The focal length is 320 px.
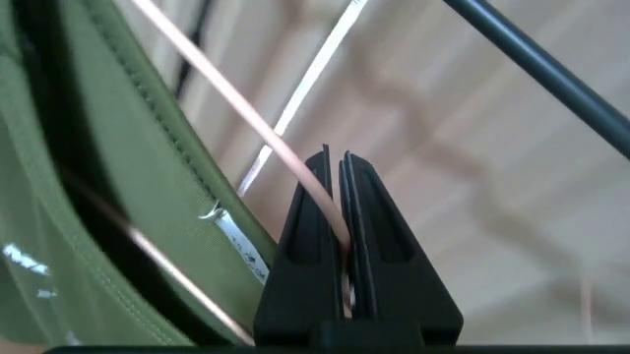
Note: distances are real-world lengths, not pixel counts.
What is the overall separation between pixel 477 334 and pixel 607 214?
0.440 m

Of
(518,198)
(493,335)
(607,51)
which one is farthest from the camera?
(493,335)

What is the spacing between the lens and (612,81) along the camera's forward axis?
404 millimetres

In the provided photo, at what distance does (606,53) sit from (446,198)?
31.1 cm

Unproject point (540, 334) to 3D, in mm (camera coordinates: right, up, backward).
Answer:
(500, -347, -699)

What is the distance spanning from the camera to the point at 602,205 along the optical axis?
1.612ft

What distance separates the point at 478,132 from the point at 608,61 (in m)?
0.172

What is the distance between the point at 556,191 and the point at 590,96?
31.7 cm

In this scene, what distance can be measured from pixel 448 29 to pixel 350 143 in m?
0.267

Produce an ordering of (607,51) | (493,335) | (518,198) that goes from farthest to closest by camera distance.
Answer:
(493,335)
(518,198)
(607,51)

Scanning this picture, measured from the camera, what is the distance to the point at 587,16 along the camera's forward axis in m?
0.381

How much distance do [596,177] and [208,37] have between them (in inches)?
28.36

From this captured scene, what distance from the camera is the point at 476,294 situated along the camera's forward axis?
28.15 inches

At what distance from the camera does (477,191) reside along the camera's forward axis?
57.6cm

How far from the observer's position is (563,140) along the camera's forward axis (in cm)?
46.8

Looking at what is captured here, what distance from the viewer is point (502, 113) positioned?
48.5cm

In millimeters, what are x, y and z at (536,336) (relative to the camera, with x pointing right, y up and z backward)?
(495, -354, -704)

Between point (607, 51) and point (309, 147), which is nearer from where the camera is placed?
point (607, 51)

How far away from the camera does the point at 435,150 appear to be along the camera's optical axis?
0.566 metres

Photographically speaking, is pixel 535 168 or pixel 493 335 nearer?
pixel 535 168

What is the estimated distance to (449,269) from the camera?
2.344ft

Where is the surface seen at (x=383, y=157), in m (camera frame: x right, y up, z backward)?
(0.136, 0.038, -0.628)

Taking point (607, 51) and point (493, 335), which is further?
point (493, 335)
